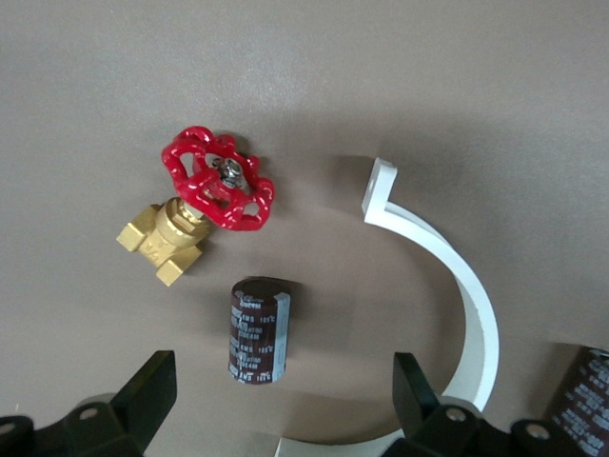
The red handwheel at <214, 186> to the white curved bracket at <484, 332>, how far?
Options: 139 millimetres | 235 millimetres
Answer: 139 millimetres
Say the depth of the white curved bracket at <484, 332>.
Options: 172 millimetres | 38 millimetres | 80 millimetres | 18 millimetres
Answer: 172 millimetres
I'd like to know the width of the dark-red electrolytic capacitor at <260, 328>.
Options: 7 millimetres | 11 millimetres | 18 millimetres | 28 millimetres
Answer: 28 millimetres
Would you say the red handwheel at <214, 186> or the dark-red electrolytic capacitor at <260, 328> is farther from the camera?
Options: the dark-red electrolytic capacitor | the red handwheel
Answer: the dark-red electrolytic capacitor
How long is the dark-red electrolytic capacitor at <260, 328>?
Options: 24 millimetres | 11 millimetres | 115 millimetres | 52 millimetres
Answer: 52 millimetres
